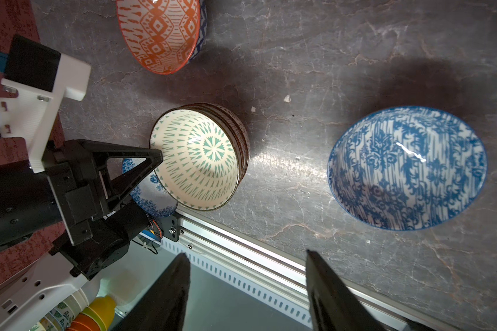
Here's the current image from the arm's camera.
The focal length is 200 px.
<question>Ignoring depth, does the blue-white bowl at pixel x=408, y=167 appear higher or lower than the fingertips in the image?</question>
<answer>higher</answer>
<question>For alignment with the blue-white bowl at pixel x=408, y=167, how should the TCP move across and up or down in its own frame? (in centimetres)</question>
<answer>right 17.7 cm and down 2.2 cm</answer>
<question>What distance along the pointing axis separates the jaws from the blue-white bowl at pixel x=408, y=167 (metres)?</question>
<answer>0.124 m</answer>
